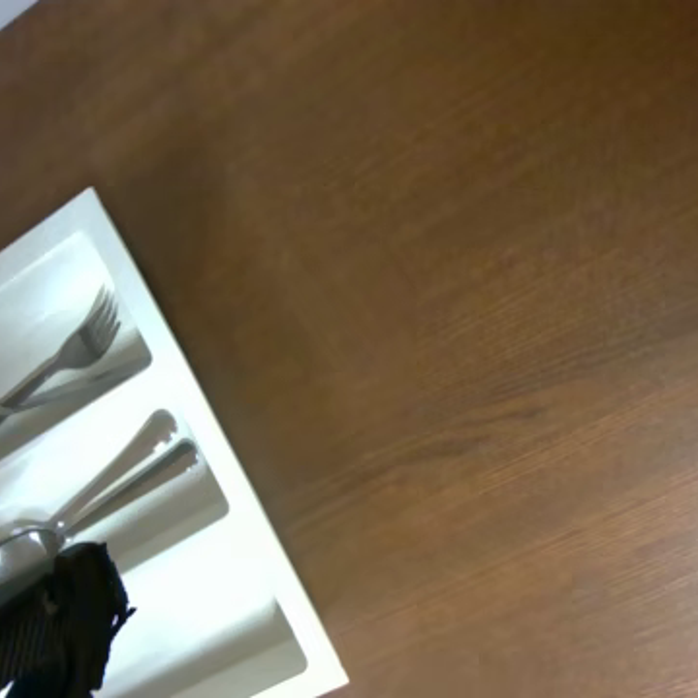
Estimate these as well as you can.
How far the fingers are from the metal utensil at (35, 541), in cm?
44.6 centimeters
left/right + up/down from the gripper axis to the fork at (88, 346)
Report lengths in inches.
left by 8.9 inches; down by 4.3 inches
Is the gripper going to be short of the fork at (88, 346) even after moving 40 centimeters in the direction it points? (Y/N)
N
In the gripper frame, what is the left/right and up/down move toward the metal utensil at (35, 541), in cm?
left by 26.6 centimeters; down by 23.6 centimeters
